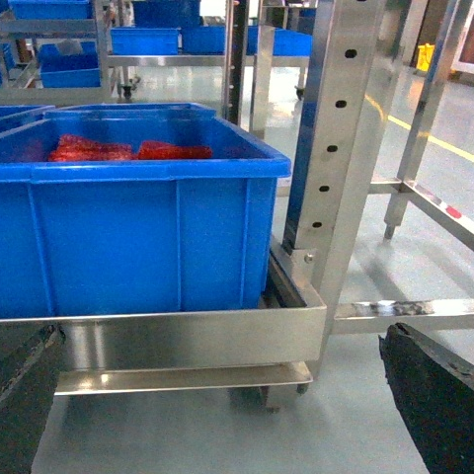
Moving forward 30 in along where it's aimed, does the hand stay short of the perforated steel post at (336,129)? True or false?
false
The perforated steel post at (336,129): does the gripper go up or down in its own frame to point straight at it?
down
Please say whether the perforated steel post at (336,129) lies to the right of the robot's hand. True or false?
true
